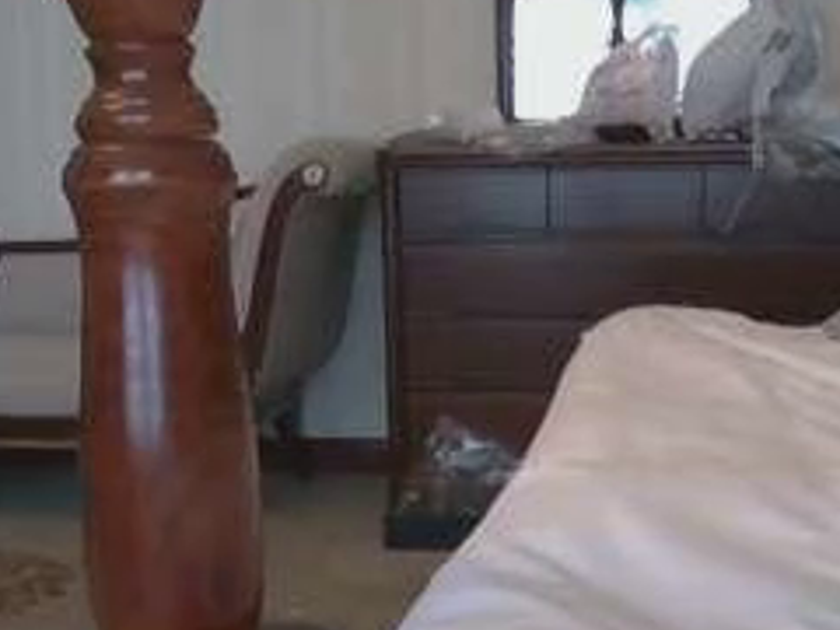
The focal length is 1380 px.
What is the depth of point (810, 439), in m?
1.022
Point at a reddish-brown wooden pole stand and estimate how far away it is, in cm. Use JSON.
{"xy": [152, 152], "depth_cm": 70.0}
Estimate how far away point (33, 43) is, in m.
3.798
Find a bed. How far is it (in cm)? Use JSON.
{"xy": [796, 533], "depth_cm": 75.0}
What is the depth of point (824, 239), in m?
3.183
